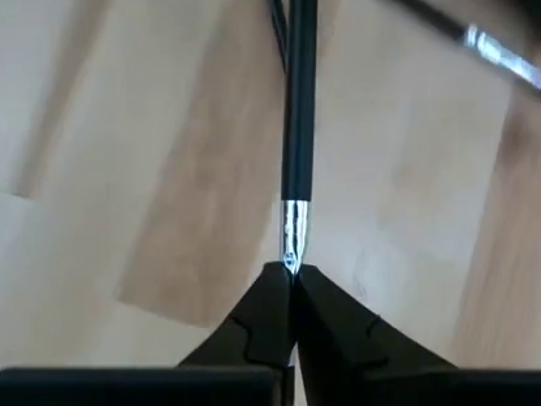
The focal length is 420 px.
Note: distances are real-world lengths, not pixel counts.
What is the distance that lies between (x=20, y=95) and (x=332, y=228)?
13.6cm

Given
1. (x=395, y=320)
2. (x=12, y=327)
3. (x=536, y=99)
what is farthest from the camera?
(x=536, y=99)

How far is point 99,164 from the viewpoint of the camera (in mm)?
164

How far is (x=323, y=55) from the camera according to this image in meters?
0.184

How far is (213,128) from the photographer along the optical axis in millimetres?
173

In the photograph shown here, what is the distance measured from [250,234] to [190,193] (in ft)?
0.096

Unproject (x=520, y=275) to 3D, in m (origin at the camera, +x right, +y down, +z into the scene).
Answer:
(0.107, 0.031, 0.185)

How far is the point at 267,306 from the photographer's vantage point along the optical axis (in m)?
0.079

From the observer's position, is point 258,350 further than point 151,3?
No

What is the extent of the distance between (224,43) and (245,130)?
0.127 ft

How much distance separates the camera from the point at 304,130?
4.36 inches

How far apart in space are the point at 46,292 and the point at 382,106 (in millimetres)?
156

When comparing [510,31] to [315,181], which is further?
[510,31]

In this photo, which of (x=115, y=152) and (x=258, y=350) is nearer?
(x=258, y=350)

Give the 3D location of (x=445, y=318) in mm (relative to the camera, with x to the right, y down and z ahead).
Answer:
(72, 48, 177)

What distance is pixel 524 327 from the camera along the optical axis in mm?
182

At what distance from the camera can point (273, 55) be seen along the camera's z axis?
181mm

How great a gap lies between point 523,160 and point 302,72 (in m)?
0.132

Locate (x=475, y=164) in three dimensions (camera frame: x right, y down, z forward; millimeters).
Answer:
(89, -17, 188)

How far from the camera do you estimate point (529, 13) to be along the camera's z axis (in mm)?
199

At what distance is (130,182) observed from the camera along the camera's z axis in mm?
165

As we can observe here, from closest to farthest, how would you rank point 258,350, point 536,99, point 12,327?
point 258,350 < point 12,327 < point 536,99

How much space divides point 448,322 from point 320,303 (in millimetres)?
119
